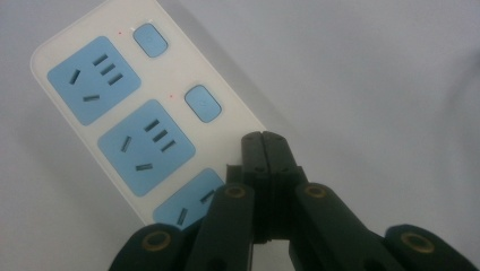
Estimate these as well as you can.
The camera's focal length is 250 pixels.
Question: Measuring distance in pixels from the image's bottom edge, which of the small blue button at pixel [151, 41] or the power strip is closer?
Answer: the power strip

Question: Placing a thin print of this photo face up on a lightbox and looking down, which side would the power strip appear on: right or left?
Answer: left

Question: Trimming the image upward from its lower edge, which of the power strip or the small blue button at pixel [151, 41] is the last to be trimmed off?
Answer: the small blue button

Question: Would cropping away the right half of the photo leave the power strip in it?
Answer: yes

